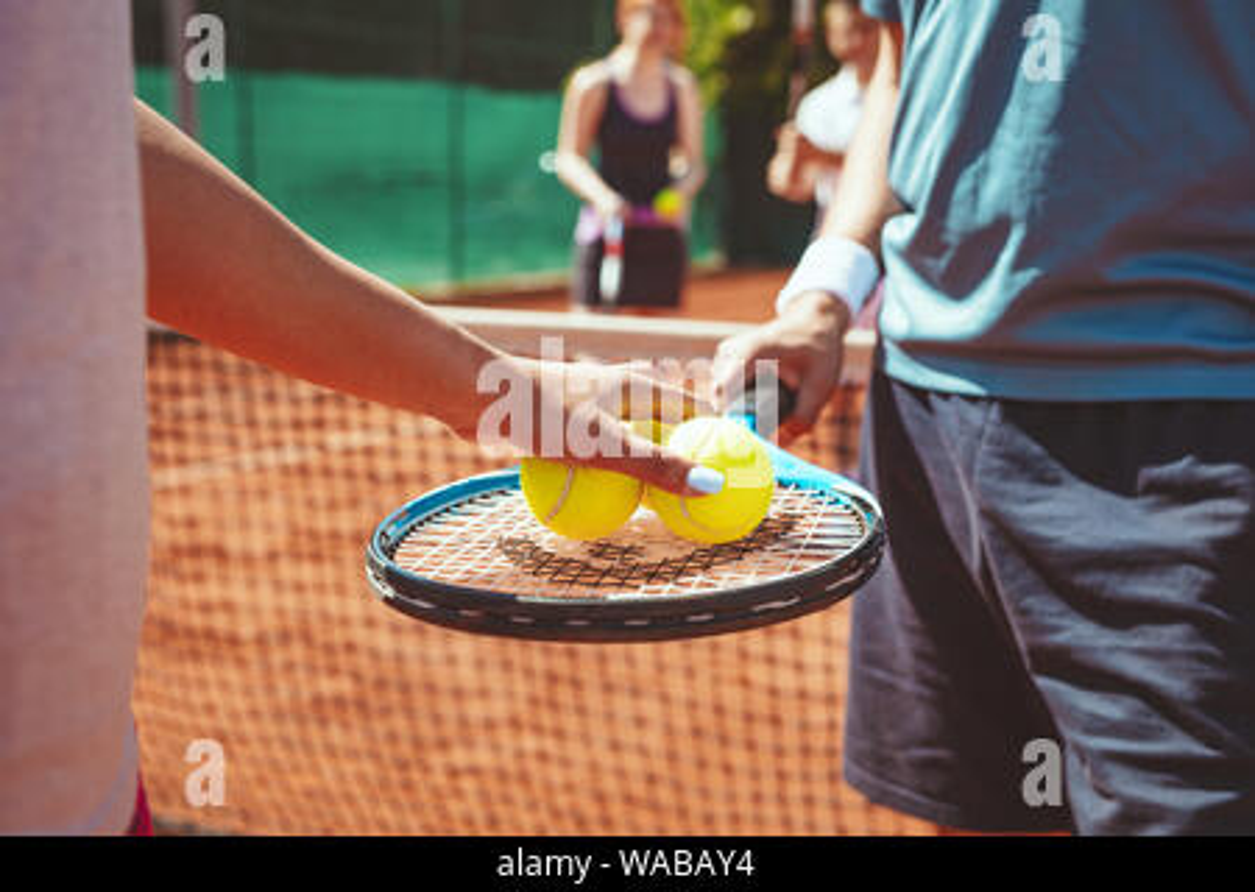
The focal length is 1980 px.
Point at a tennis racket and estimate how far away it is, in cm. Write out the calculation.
Location: (634, 564)
Opposite edges: (366, 575), (879, 542)
Size in pixels = √((879 - 366)² + (575 - 542)²) = 514 px
Real size ≈ 26.8 cm
Distance from the camera = focal length · real size / size in pixels = 1980 · 26.8 / 514 = 103.2 cm
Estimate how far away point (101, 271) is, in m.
0.73
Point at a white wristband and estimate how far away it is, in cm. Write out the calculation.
Location: (832, 274)
Opposite edges: (776, 299), (877, 263)
Size in pixels = √((877 - 776)² + (299 - 263)²) = 107 px
Real size ≈ 6.6 cm
Distance from the camera = focal length · real size / size in pixels = 1980 · 6.6 / 107 = 122.1 cm
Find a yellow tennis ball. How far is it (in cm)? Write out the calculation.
Location: (734, 491)
Opposite edges: (704, 542), (734, 422)
Size in pixels = √((734 - 704)² + (542 - 422)²) = 124 px
Real size ≈ 6.6 cm
Distance from the camera = focal length · real size / size in pixels = 1980 · 6.6 / 124 = 105.4 cm
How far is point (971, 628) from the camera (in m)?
1.20
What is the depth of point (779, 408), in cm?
117.4
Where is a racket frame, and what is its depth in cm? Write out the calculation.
Location: (623, 609)
Opposite edges: (372, 586), (874, 570)
Size in pixels = √((874 - 372)² + (586 - 570)²) = 502 px
Real size ≈ 24.2 cm
Distance from the camera = focal length · real size / size in pixels = 1980 · 24.2 / 502 = 95.5 cm
